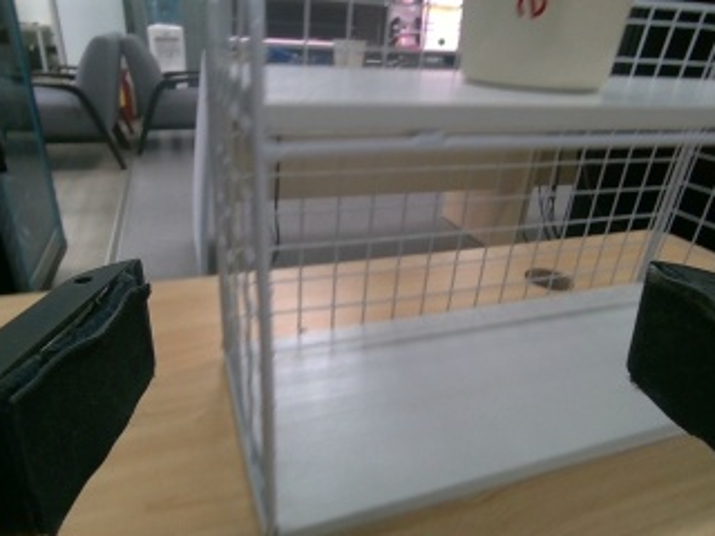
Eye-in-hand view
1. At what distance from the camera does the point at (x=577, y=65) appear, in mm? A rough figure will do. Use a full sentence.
From the viewpoint of this photo, the point at (x=577, y=65) is 216 mm away.
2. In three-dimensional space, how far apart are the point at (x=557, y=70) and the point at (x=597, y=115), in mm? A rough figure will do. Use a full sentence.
The distance from the point at (x=557, y=70) to the point at (x=597, y=115) is 41 mm.
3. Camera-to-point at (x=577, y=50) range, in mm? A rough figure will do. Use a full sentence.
The camera sees the point at (x=577, y=50) at a depth of 213 mm.
